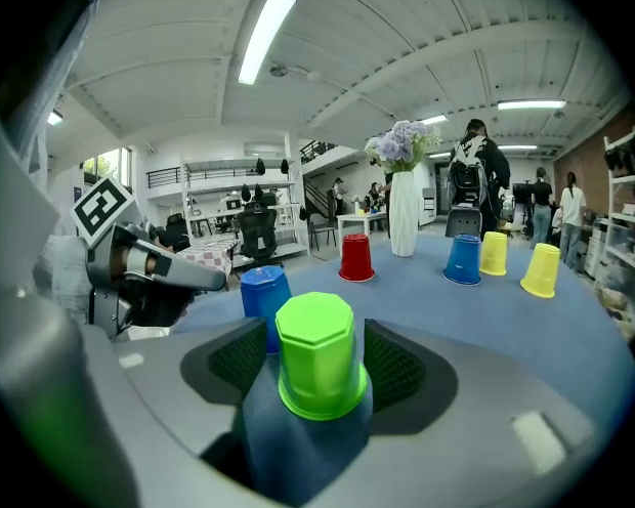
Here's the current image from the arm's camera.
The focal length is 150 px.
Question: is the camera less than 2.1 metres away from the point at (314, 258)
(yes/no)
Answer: No.

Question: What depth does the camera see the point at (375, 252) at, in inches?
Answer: Around 17.2 inches.

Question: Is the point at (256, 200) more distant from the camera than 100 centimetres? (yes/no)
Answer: Yes.

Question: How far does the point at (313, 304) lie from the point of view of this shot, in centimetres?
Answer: It's about 9.2 centimetres away.

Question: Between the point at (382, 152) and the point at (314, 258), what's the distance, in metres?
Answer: Roughly 2.615 metres in a straight line.

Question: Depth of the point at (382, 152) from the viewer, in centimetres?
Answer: It's roughly 29.3 centimetres from the lens.

